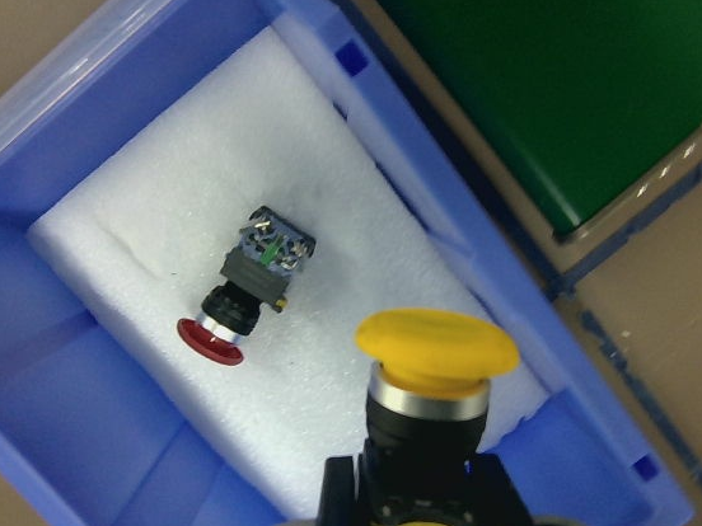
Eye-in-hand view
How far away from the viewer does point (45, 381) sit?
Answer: Close to 26.2 centimeters.
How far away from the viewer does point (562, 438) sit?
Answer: Close to 30.2 centimeters.
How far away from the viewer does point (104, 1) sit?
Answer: Close to 30.3 centimeters.
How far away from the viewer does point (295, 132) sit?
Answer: Close to 29.8 centimeters.
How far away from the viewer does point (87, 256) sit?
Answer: Close to 31.0 centimeters.
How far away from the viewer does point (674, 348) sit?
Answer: Close to 34.7 centimeters.
